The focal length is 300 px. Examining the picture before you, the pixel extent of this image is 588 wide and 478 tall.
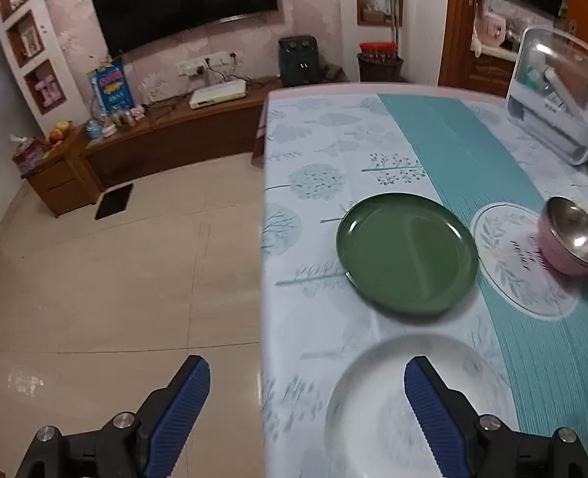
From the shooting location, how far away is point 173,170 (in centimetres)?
180.1

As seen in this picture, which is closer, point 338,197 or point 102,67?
point 338,197

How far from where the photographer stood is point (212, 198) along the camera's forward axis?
5.169 ft

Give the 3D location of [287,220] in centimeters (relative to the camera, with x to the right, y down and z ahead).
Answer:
(-0.9, -2.4, 39.4)

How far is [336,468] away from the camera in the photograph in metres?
0.20

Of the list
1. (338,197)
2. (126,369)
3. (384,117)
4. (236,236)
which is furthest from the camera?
(236,236)

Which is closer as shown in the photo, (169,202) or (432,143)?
(432,143)

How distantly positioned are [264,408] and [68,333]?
143.7 cm

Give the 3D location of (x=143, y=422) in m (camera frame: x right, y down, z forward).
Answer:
(-0.044, 0.051, 0.067)

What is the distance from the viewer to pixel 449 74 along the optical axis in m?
1.25

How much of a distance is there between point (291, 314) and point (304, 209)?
15.2 cm

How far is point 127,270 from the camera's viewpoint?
133.1 cm

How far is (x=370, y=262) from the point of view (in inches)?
13.06

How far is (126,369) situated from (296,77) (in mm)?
1646

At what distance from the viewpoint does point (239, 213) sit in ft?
4.86

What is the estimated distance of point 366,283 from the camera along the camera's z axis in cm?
31.1

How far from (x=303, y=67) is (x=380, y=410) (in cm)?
163.4
